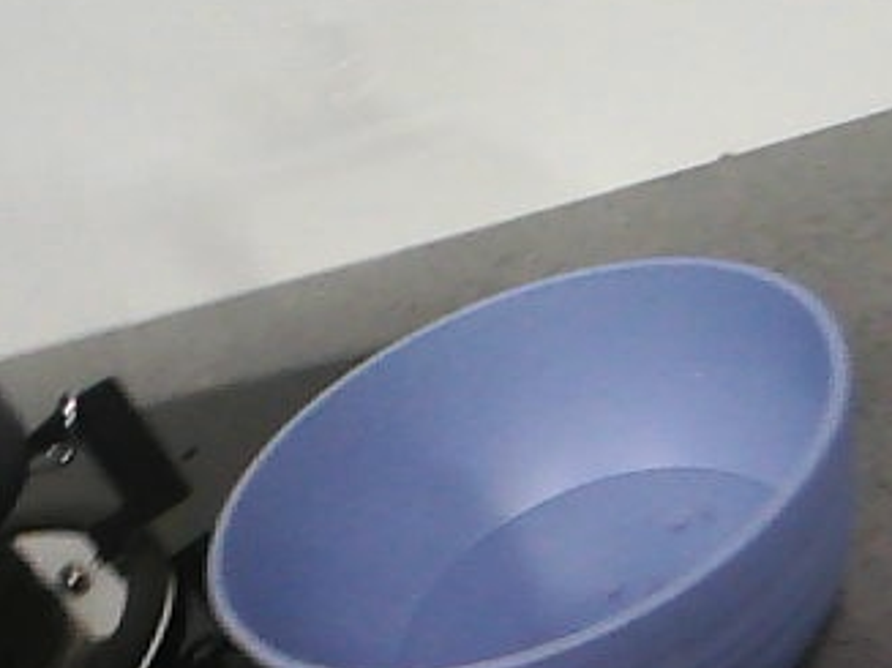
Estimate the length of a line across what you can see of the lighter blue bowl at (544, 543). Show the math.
Real size ≈ 13.7 cm
Edge pixels: (211, 590), (850, 474)
Apparent size = √((850 − 211)² + (590 − 474)²) = 649 px
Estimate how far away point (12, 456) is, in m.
0.379
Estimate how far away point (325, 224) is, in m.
0.600
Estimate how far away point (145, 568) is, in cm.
42.3
